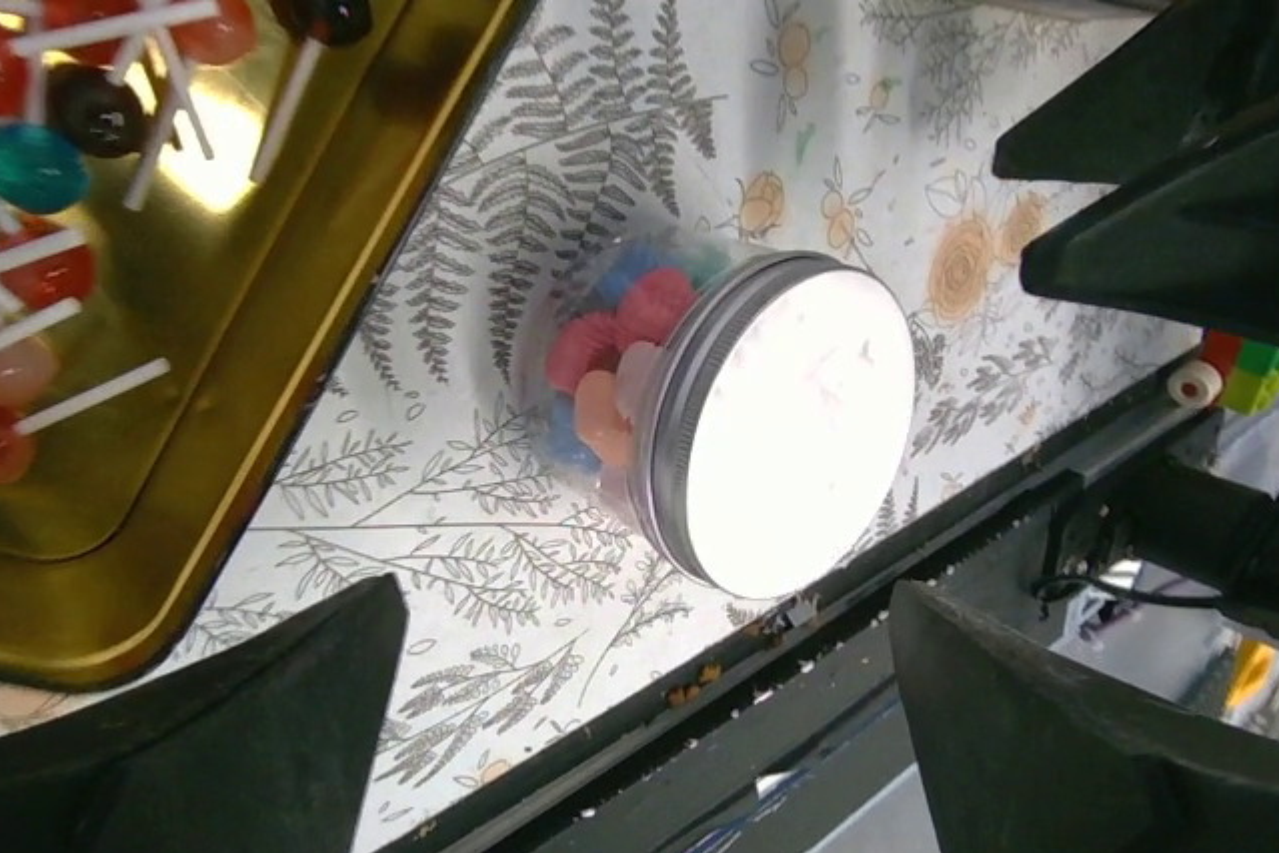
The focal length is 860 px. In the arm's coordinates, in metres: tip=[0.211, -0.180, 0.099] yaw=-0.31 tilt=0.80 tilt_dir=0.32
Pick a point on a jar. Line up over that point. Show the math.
Jar: pixel (711, 355)
Spot straight below the gripper: (409, 443)
Gap right in the picture ≈ 0.040 m
Gap up in the picture ≈ 0.031 m
Picture right, in the arm's axes = (cos(yaw), sin(yaw)) = (cos(-0.31), sin(-0.31)) = (0.952, -0.305)
Picture up, in the arm's axes = (-sin(yaw), cos(yaw)) = (0.305, 0.952)
Move = gap right × picture right + gap up × picture up = 0.040 × (0.952, -0.305) + 0.031 × (0.305, 0.952) = (0.048, 0.017) m
New position = tip + move = (0.211, -0.180) + (0.048, 0.017) = (0.259, -0.163) m
Distance to move = √(0.048² + 0.017²) = 0.051 m
Lined up before the move (within 0.02 m)? 0.051 ≥ 0.02, so no
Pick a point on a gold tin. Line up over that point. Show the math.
Gold tin: pixel (29, 581)
Spot straight below the gripper: (409, 443)
Gap right in the picture ≈ -0.083 m
Gap up in the picture ≈ 0.000 m
Picture right, in the arm's axes = (cos(yaw), sin(yaw)) = (cos(-0.31), sin(-0.31)) = (0.952, -0.305)
Picture up, in the arm's axes = (-sin(yaw), cos(yaw)) = (0.305, 0.952)
Move = gap right × picture right + gap up × picture up = -0.083 × (0.952, -0.305) + 0.000 × (0.305, 0.952) = (-0.079, 0.025) m
New position = tip + move = (0.211, -0.180) + (-0.079, 0.025) = (0.132, -0.155) m
Distance to move = √((-0.079)² + 0.025²) = 0.083 m
Lined up before the move (within 0.02 m)? 0.083 ≥ 0.02, so no
